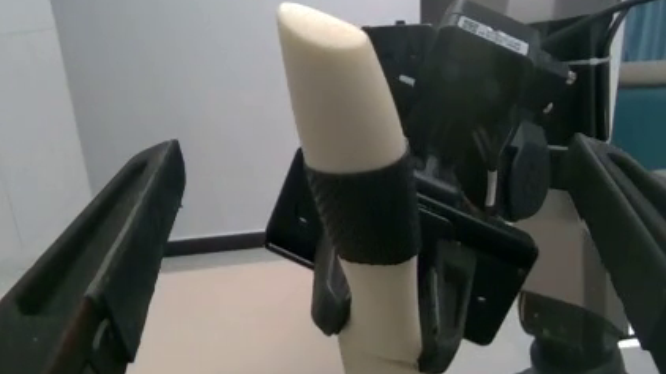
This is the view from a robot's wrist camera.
Say the depth of point (258, 335).
Answer: About 0.74 metres.
Depth order question: does point (256, 128) come after point (117, 32) going away from the camera? Yes or no?
Answer: Yes
What is the depth value of point (161, 40)?
Answer: About 1.70 metres from the camera.
Which one is more distant from the lens: point (152, 63) or point (261, 283)?
Answer: Probably point (152, 63).
